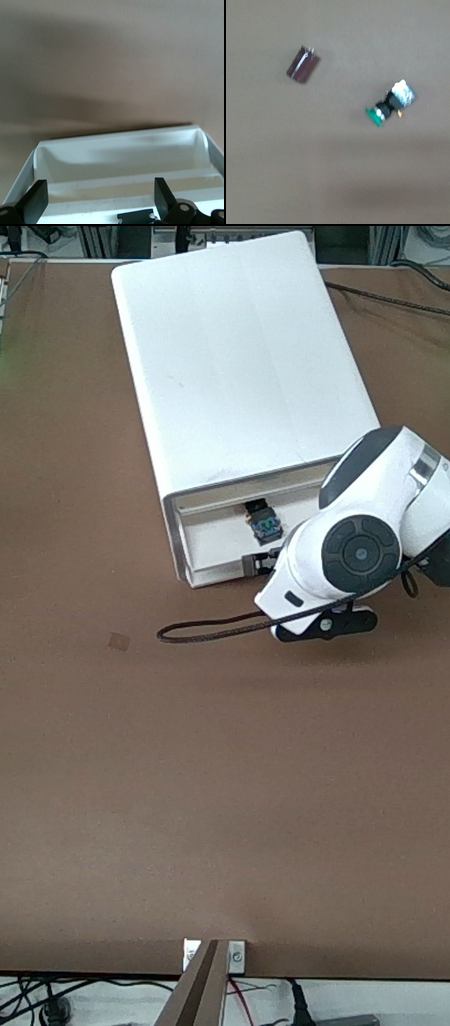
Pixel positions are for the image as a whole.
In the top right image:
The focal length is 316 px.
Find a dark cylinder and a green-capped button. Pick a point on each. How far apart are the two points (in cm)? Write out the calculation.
Dark cylinder: at (302, 63), depth: about 48.7 cm
Green-capped button: at (390, 103), depth: about 49.1 cm
Difference in the image plane: about 14.9 cm
Depth difference = 49.1 - 48.7 = 0.4 cm
Distance = sqrt(difference in the image plane^2 + depth difference^2) = sqrt(14.9^2 + 0.4^2) = 14.9 cm
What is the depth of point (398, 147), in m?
0.529
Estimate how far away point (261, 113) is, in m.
0.528
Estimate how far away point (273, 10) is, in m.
0.496
